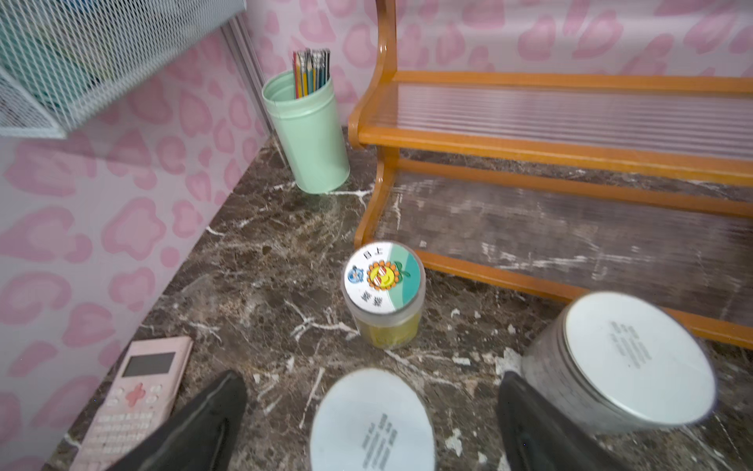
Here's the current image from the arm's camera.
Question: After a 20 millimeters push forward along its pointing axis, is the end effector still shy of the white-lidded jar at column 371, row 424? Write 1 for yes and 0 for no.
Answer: 1

